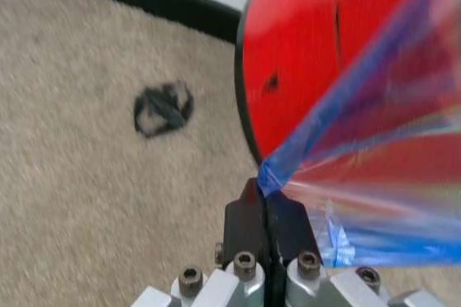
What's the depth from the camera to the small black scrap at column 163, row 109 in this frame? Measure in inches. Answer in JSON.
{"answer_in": 16.0}
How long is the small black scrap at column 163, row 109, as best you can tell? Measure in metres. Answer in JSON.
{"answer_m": 0.094}
